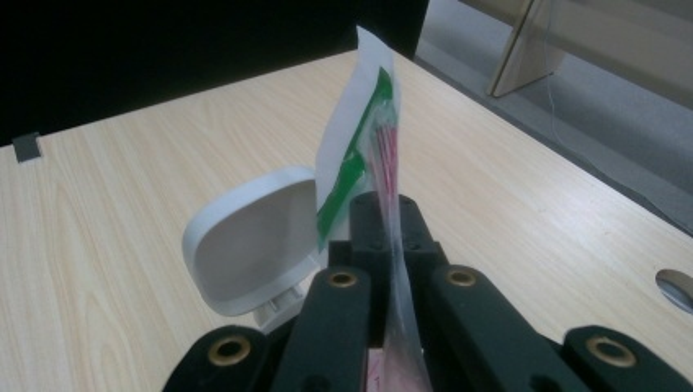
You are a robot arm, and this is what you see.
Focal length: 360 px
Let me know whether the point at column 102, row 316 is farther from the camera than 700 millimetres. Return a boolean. false
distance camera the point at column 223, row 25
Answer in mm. approx. 674 millimetres
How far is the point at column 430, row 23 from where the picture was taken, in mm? approx. 2302 millimetres
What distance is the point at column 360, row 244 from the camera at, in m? approx. 0.084 metres
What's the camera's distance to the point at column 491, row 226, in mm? approx. 373 millimetres
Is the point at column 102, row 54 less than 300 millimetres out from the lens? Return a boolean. false
